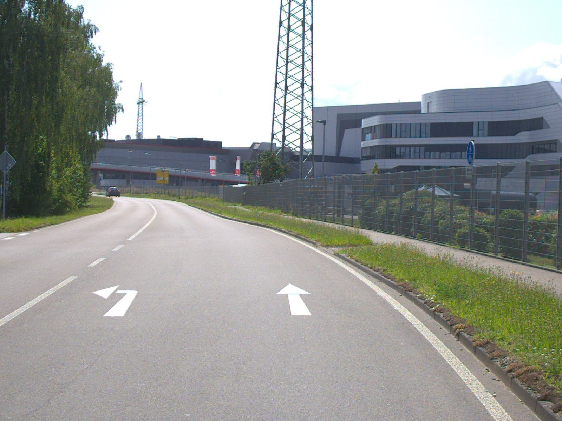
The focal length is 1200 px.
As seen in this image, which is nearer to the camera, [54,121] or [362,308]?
[362,308]

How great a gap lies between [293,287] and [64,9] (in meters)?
43.4

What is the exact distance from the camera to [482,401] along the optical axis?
28.4 ft

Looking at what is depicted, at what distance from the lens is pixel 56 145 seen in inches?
2427

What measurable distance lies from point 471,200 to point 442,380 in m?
21.8

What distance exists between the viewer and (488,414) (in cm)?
818

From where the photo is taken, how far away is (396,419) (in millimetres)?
7933

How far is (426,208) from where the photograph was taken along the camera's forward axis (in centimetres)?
3705

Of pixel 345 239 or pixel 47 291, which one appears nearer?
pixel 47 291

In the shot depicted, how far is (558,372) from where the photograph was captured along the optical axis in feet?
29.6

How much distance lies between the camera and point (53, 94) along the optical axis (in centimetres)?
5708

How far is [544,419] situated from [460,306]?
20.0ft

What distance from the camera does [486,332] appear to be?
37.8 ft

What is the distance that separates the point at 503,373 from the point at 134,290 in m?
9.22

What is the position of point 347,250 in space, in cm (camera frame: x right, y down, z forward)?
(154, 93, 2803)

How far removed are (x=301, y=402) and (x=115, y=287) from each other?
10.5 meters

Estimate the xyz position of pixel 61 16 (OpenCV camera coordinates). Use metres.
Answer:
(-10.53, -9.24, 57.79)

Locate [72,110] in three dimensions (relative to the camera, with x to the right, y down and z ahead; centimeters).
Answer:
(-1015, -482, 5862)

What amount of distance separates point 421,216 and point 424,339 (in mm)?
25921

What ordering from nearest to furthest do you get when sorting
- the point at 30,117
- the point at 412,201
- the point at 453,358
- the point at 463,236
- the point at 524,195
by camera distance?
the point at 453,358, the point at 524,195, the point at 463,236, the point at 412,201, the point at 30,117

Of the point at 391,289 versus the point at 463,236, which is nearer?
the point at 391,289

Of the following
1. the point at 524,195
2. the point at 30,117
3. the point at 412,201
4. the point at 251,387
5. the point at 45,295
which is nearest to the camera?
the point at 251,387

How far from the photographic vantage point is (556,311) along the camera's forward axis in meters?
13.3
